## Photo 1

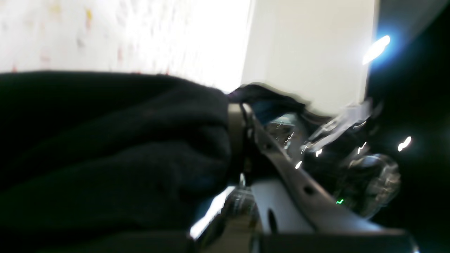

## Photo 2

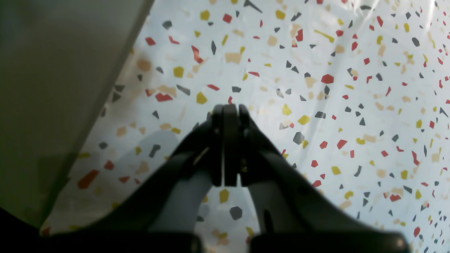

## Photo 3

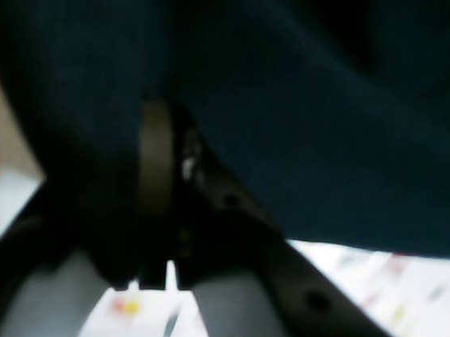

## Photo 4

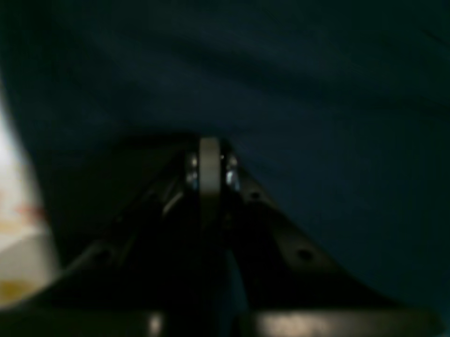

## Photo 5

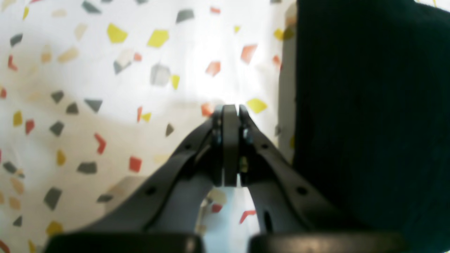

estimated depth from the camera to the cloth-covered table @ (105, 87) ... 114 mm
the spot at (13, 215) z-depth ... 108 mm
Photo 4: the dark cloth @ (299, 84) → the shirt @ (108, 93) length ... 96 mm
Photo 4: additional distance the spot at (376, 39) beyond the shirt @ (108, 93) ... 38 mm
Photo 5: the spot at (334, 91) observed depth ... 116 mm
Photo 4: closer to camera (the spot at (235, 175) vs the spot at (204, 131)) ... the spot at (235, 175)
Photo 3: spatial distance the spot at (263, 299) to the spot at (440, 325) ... 193 mm
